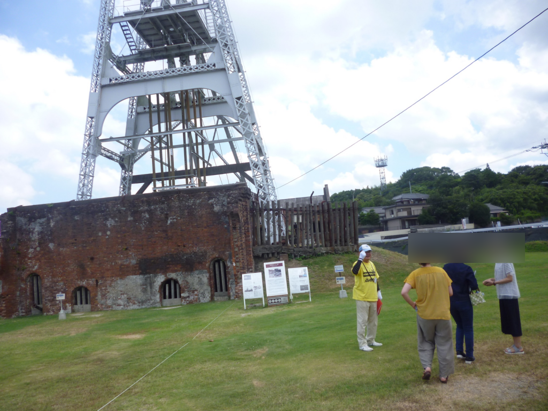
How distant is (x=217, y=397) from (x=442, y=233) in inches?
136

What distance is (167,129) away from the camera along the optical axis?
87.2 feet

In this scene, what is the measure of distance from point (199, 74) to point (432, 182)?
62279 millimetres

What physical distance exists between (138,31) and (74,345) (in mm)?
21431

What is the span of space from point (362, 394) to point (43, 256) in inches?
602

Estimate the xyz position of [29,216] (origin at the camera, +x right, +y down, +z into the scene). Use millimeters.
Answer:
(-9683, 435, 16281)

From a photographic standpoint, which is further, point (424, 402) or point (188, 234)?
point (188, 234)

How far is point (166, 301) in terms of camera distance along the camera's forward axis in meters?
15.3

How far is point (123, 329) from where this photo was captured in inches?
427

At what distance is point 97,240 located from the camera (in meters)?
15.8

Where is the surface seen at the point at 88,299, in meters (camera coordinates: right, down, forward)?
(-7.22, 3.64, 15.94)

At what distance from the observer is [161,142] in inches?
1046

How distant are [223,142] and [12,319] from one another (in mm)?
14446

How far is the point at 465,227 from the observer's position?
1644 inches

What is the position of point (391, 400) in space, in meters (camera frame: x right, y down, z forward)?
(1.23, 2.04, 4.29)

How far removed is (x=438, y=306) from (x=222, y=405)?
2.76m

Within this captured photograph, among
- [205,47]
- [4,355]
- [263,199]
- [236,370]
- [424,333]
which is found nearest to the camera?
[424,333]

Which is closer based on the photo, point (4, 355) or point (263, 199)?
point (4, 355)

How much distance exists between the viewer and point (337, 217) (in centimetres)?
1678

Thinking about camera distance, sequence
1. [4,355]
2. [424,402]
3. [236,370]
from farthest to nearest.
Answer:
1. [4,355]
2. [236,370]
3. [424,402]

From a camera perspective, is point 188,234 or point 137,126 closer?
point 188,234

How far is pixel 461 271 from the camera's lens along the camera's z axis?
539 centimetres

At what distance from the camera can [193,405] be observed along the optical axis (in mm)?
4793
